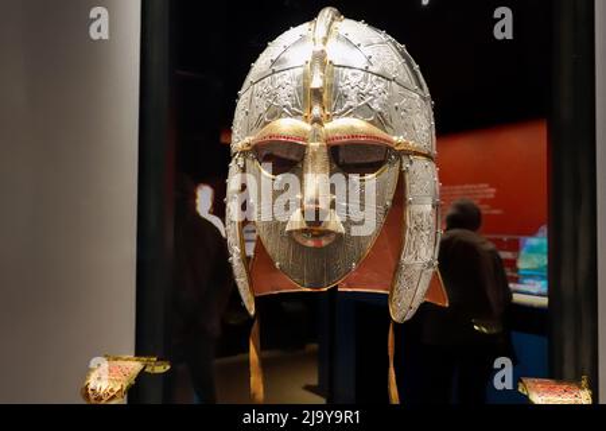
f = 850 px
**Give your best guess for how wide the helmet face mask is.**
20.6 cm

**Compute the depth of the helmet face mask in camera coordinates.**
85.4 cm

